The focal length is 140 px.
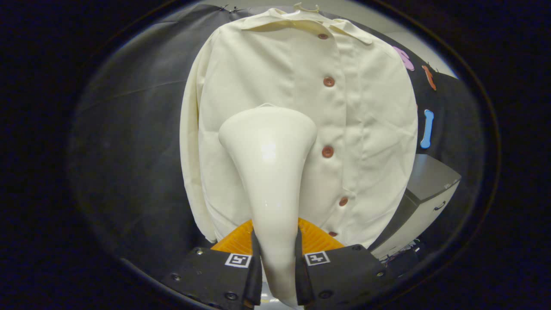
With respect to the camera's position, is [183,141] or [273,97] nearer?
[273,97]

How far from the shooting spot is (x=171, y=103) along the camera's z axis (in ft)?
0.894

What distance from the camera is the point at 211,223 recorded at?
241mm

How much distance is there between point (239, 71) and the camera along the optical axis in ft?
0.463

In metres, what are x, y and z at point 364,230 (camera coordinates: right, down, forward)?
(0.165, 0.156, 0.203)

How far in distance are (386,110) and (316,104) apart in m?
0.109

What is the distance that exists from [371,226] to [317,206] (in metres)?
0.140

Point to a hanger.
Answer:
[307, 11]

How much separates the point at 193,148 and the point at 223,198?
0.333ft

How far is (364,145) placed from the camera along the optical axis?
16.1 cm

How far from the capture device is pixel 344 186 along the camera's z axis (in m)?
0.177

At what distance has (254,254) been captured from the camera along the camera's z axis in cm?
7.3

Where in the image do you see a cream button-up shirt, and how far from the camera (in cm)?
(366,112), 14.8 cm

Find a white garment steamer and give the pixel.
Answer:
(269,164)

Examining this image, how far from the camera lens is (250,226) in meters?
0.116

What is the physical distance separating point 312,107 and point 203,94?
5.79 inches

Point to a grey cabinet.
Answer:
[426,193]

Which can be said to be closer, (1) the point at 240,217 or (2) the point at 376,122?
(2) the point at 376,122

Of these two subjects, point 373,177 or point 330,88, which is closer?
point 330,88

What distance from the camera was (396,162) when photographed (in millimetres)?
166

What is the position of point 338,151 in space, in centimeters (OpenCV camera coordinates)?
(7.4, -1.3, 16.5)
